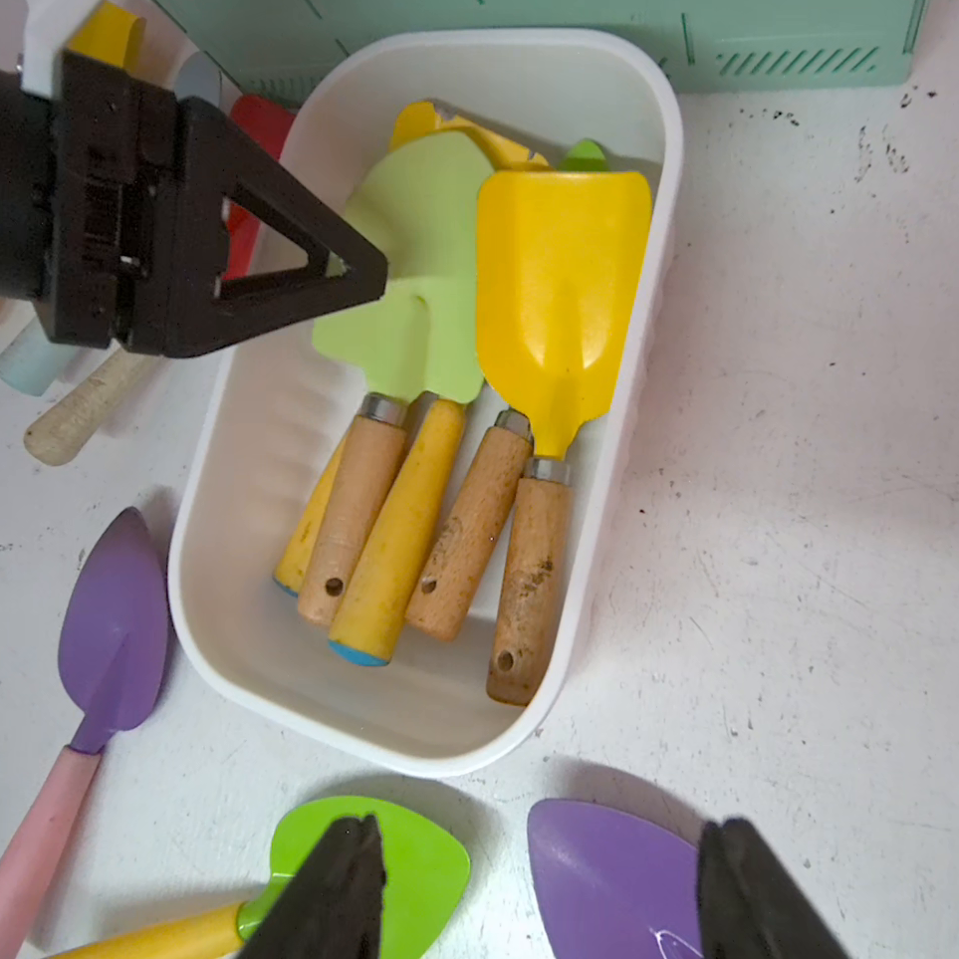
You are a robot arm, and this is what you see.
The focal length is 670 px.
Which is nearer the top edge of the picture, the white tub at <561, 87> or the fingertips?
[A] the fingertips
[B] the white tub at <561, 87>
[B]
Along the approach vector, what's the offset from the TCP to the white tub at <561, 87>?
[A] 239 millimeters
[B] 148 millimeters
[A]
